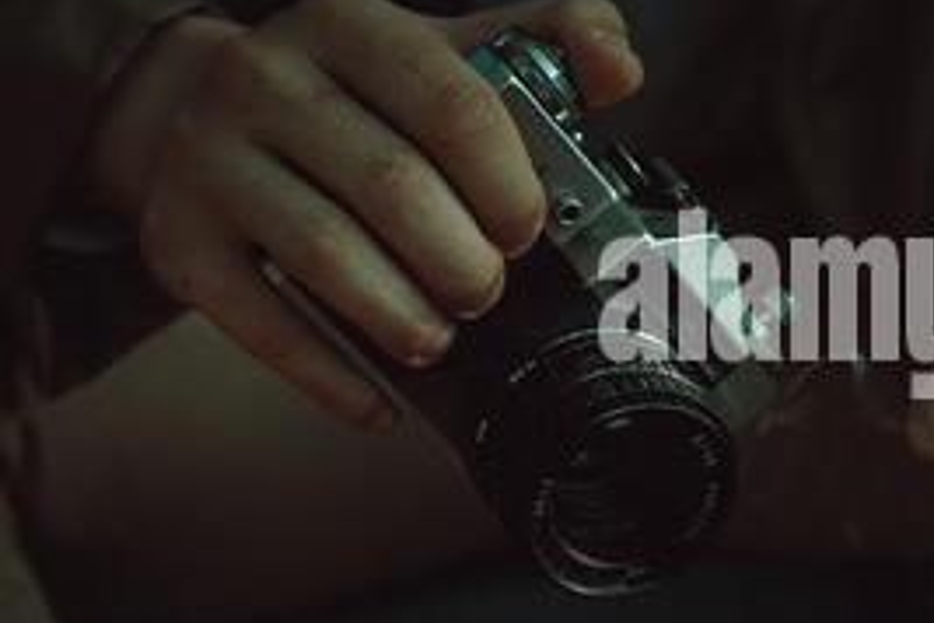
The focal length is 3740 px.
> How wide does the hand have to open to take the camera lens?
6.2 cm
